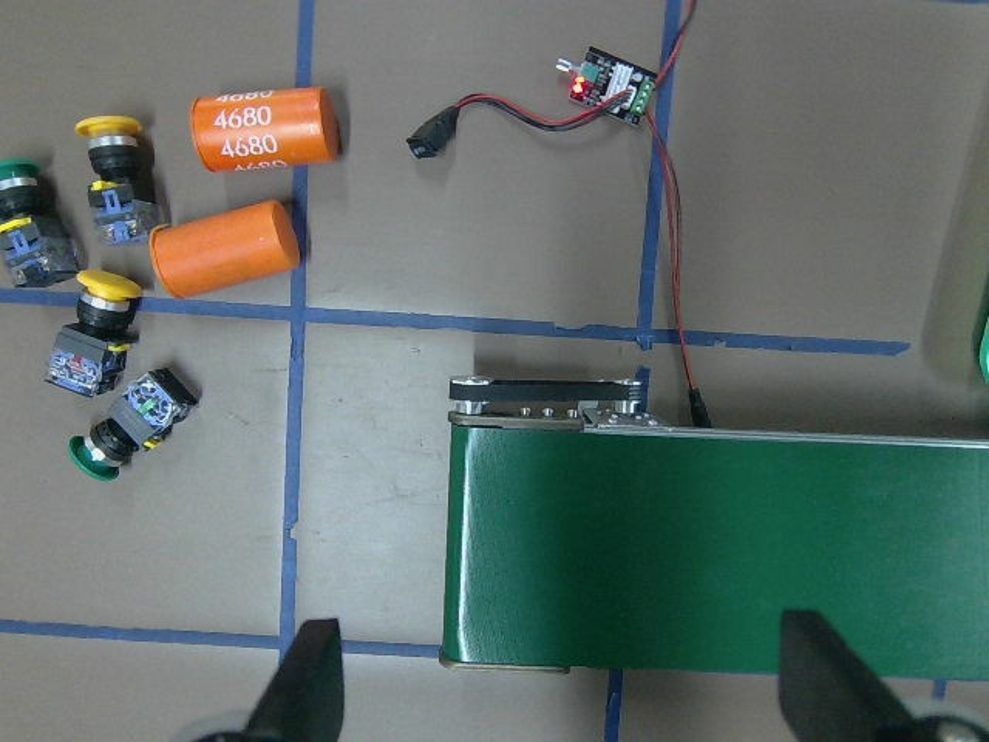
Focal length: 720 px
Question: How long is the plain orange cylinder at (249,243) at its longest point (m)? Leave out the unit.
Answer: 0.090

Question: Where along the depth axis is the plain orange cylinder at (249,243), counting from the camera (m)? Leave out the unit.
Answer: 0.451

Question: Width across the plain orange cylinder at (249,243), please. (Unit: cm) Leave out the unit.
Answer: 4.5

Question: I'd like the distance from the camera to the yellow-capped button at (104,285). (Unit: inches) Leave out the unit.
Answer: 18.2

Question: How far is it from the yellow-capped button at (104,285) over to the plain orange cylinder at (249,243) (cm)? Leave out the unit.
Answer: 10.2

